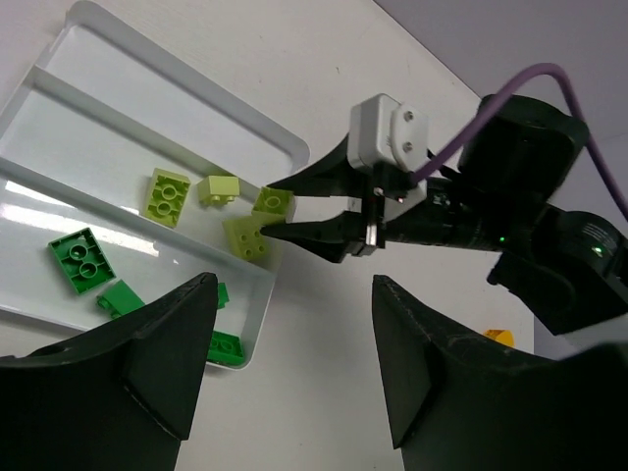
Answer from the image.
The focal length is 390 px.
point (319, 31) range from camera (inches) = 21.3
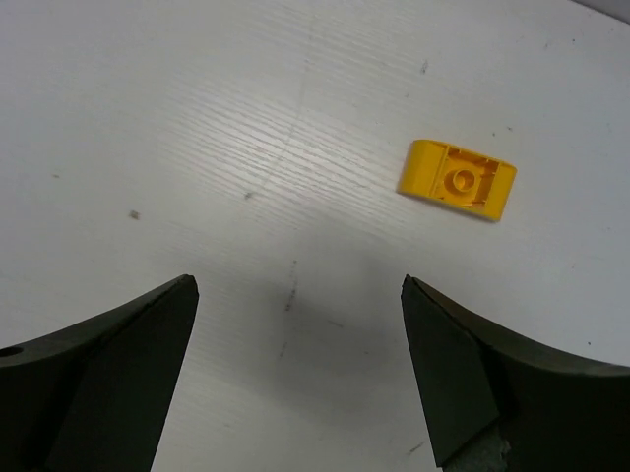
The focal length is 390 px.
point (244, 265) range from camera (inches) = 9.6
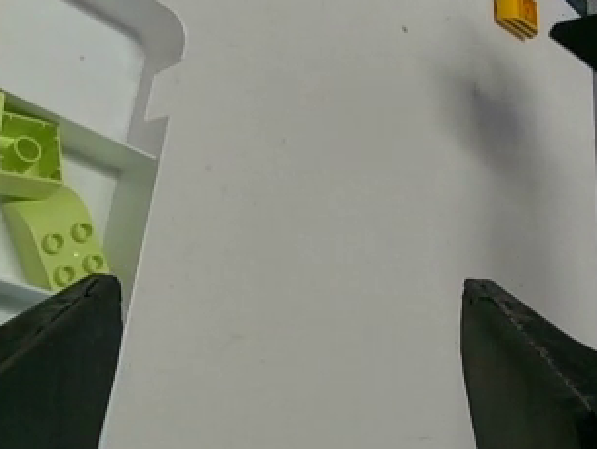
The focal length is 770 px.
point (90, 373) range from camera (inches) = 5.2
